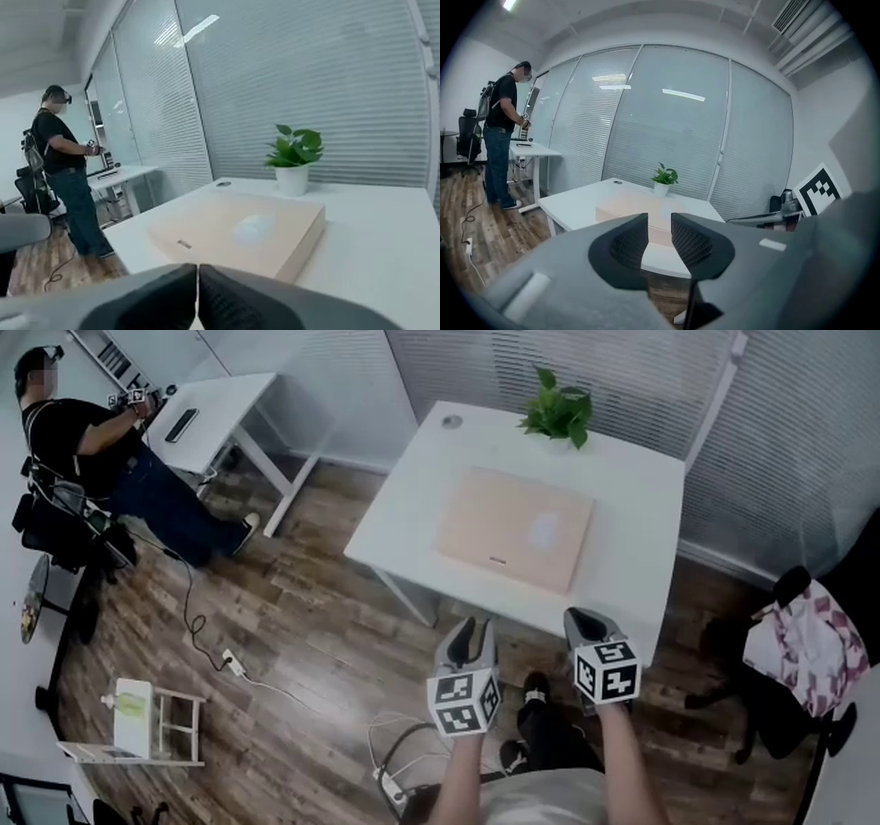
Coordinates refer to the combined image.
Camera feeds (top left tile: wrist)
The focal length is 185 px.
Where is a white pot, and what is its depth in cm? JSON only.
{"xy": [292, 182], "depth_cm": 50.2}
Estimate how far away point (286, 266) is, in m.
0.218
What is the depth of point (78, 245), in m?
1.859
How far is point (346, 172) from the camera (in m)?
0.616
